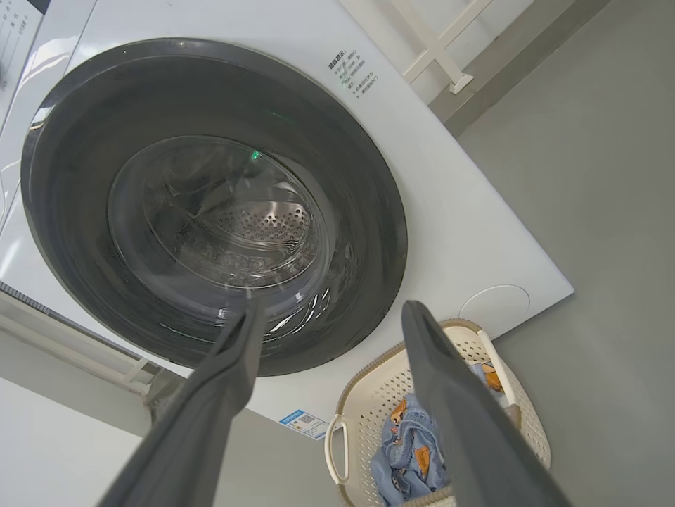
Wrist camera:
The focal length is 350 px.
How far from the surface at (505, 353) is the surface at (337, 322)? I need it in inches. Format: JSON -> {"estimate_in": 11.3}
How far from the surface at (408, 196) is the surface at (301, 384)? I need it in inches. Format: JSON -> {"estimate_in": 15.3}
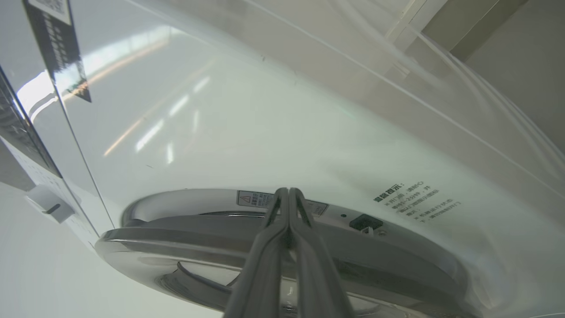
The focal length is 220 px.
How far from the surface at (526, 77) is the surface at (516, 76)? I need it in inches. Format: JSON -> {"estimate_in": 1.2}
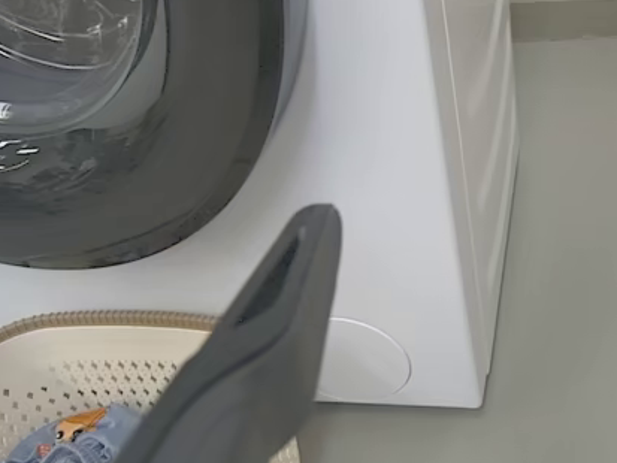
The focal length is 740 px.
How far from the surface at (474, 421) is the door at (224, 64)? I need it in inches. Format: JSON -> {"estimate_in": 15.0}
